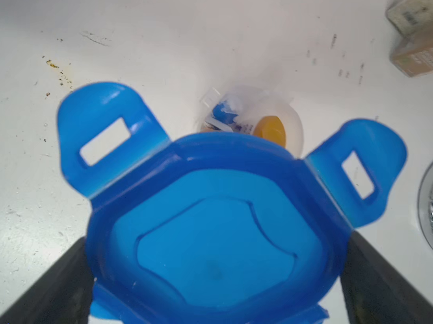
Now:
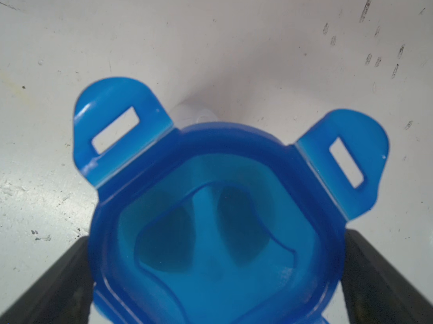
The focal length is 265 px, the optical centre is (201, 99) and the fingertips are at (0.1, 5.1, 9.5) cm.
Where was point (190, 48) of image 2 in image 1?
[218, 70]
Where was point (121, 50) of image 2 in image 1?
[173, 71]
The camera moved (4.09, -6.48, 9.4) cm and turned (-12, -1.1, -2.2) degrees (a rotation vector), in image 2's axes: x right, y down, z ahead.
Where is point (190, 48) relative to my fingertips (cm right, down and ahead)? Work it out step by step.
Match in image 1: (218, 70)
Lens distortion: small
Corrected for the turn = (218, 70) rotated by (12, 1.1, 2.2) degrees = (226, 12)
Parallax in x = 226 - 190 = 36 px
Pixels from centre = 226 - 201 = 25 px
Depth = (focal length · move right - pixels from centre · move ahead) / parallax = (265 · 4.09 - 25 · 9.4) / 36 = (1083.85 - 235) / 36 = 848.85 / 36 = 23.6 cm
Right of the camera ≈ -1.0 cm
Down from the camera ≈ -4.3 cm
Offset = (right, down, depth) - fingertips = (-1.0, -4.3, 23.6) - (0.1, 5.1, 9.5) = (-1.1, -9.4, 14.1) cm
Between the fingers? no
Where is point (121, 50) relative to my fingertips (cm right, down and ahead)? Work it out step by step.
Match in image 1: (173, 71)
Lens distortion: small
Corrected for the turn = (173, 71) rotated by (12, 1.1, 2.2) degrees = (179, 12)
Parallax in x = 179 - 121 = 58 px
Pixels from centre = 179 - 201 = -22 px
Depth = (focal length · move right - pixels from centre · move ahead) / parallax = (265 · 4.09 - (-22) · 9.4) / 58 = (1083.85 - (-206.8)) / 58 = 1290.65 / 58 = 22.3 cm
Right of the camera ≈ -6.7 cm
Down from the camera ≈ -3.9 cm
Offset = (right, down, depth) - fingertips = (-6.7, -3.9, 22.3) - (0.1, 5.1, 9.5) = (-6.8, -9.0, 12.8) cm
Between the fingers? no
